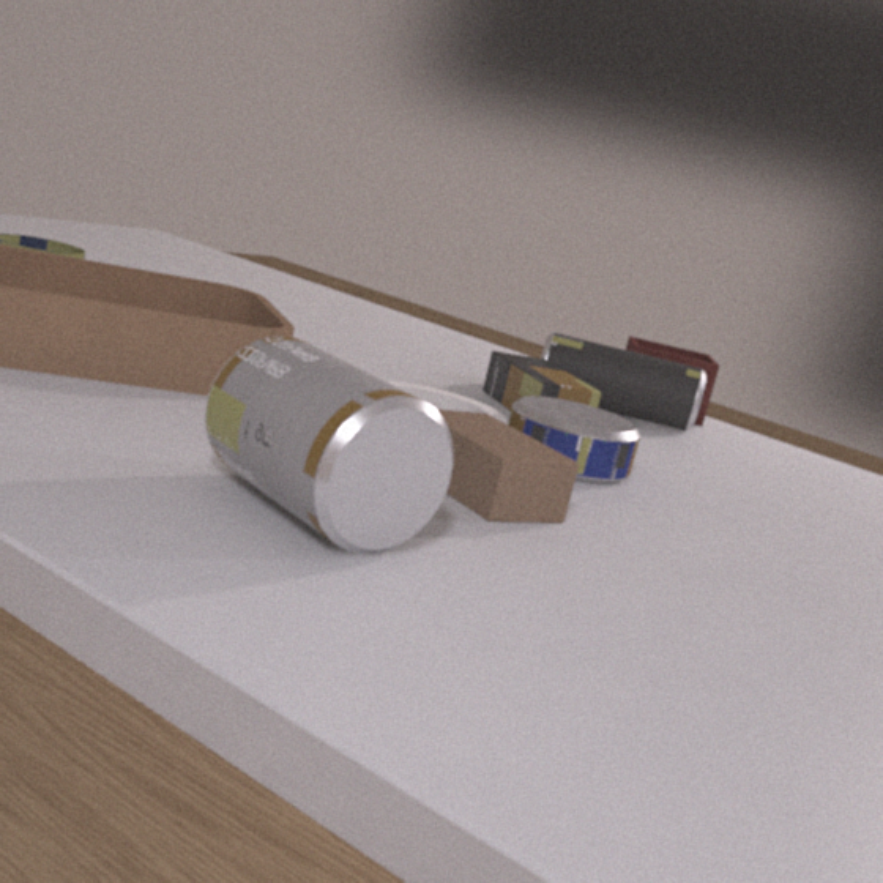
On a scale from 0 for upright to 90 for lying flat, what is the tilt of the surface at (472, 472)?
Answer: 0 degrees
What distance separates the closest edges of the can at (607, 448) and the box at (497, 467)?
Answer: 4.6 centimeters
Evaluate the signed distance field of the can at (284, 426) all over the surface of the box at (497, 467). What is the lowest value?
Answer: 6.2 centimeters
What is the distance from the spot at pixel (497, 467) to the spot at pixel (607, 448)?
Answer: 14.6 centimeters
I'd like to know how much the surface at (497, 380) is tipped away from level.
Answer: 90 degrees
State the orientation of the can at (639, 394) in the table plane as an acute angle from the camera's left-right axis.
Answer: 10 degrees
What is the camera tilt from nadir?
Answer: 77 degrees
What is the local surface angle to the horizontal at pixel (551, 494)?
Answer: 90 degrees
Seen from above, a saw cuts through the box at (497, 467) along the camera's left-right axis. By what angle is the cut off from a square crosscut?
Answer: 35 degrees
